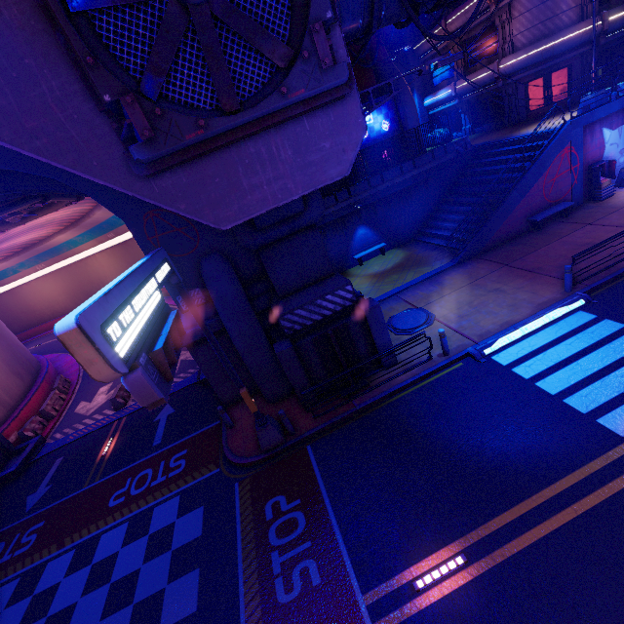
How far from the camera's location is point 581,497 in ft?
21.4

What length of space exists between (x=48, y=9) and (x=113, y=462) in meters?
14.9

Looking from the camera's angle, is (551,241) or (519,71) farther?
(519,71)

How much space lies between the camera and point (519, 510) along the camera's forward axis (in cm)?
674

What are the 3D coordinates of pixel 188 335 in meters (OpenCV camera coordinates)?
(-4.69, 0.91, 11.88)

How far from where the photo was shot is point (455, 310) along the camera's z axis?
535 inches

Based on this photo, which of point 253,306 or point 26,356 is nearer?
point 253,306

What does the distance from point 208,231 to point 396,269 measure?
1214cm

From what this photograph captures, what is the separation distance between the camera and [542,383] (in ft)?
30.1

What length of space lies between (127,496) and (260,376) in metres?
6.44

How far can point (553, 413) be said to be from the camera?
8.29 meters

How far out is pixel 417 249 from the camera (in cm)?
2117

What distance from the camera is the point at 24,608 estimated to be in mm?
9047

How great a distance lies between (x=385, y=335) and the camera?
37.6 ft

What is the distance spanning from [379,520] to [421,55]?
3859cm

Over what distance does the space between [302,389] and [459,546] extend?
20.5 feet

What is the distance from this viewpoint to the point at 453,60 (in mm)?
7570

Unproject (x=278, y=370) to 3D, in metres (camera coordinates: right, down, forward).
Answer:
(-1.33, 2.29, 12.30)

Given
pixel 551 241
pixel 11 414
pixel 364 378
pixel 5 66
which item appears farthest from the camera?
pixel 11 414

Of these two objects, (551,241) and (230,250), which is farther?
(551,241)

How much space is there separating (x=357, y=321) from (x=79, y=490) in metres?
13.2

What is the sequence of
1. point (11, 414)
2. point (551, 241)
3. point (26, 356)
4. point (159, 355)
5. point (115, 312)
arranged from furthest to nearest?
point (26, 356)
point (11, 414)
point (551, 241)
point (159, 355)
point (115, 312)

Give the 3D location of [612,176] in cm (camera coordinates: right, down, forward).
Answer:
(1671, -750, 1733)
